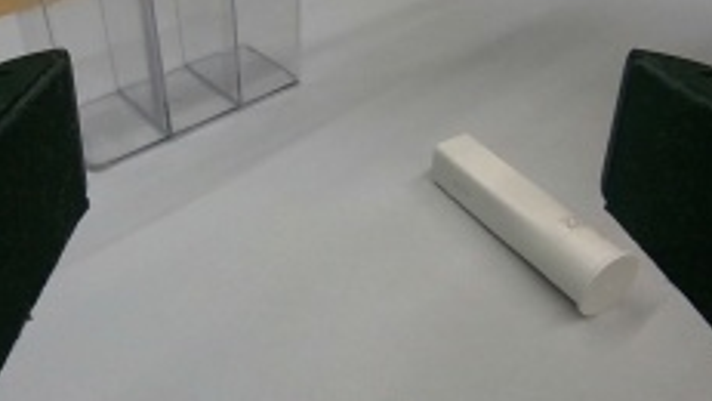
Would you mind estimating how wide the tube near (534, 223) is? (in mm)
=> 26
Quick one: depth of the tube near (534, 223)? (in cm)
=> 24.7
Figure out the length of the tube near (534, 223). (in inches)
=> 3.6
